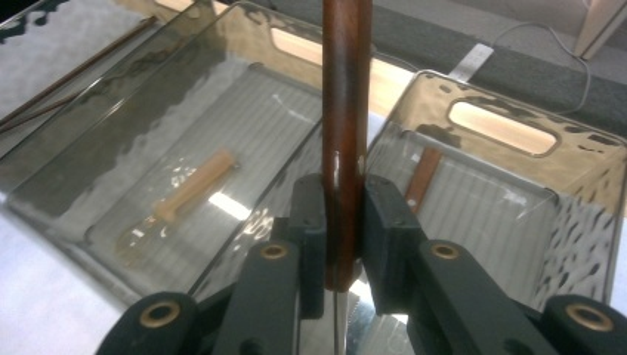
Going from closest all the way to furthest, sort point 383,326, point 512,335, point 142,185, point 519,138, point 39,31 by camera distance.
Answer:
1. point 512,335
2. point 383,326
3. point 519,138
4. point 142,185
5. point 39,31

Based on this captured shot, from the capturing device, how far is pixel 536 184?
0.928ft

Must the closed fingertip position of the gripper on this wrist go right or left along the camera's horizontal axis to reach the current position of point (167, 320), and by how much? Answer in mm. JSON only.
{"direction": "left", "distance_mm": 34}

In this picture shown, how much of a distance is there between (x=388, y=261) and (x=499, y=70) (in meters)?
1.498

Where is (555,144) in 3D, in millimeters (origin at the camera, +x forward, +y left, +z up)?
(247, -187, 26)

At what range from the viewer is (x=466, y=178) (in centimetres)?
29.2

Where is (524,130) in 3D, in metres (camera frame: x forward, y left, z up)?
(0.252, -0.166, 0.037)

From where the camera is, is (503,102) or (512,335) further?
(503,102)

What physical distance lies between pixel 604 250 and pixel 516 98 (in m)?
1.250

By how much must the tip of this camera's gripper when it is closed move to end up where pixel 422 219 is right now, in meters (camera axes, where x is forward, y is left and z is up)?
(0.161, -0.084, -0.029)

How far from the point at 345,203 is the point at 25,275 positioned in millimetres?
313

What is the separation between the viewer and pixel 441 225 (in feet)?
0.888

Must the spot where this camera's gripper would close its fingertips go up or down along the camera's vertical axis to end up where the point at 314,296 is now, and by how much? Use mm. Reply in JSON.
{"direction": "down", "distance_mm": 21}

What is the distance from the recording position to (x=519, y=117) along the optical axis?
0.245m

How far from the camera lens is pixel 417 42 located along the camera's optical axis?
1395 mm

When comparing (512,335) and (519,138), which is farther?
(519,138)

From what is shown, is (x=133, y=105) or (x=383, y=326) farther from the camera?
(x=133, y=105)

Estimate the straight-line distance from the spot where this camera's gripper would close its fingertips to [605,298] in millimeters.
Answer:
163

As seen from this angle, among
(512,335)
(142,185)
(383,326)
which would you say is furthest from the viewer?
(142,185)

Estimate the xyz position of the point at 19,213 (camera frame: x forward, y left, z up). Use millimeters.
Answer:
(211, 194, -24)

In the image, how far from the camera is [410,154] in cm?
30.7

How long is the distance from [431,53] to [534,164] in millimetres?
1240

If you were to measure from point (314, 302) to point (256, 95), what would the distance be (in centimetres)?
31.0

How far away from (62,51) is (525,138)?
0.486 meters

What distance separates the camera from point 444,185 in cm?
28.9

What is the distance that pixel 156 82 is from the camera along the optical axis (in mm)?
279

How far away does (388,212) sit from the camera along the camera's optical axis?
8.0 centimetres
